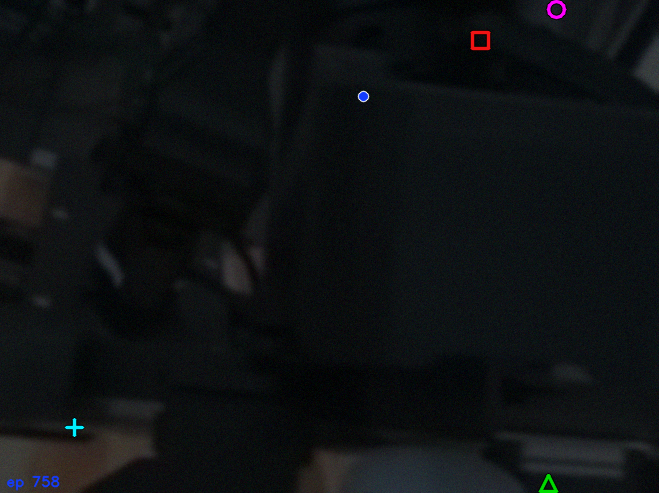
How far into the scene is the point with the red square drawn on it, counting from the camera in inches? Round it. 7 in
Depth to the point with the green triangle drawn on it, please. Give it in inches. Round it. 6 in
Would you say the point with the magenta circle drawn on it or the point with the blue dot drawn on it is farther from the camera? the point with the magenta circle drawn on it
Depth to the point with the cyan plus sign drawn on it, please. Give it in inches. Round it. 6 in
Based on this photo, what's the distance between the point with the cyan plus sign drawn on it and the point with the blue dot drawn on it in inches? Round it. 3 in
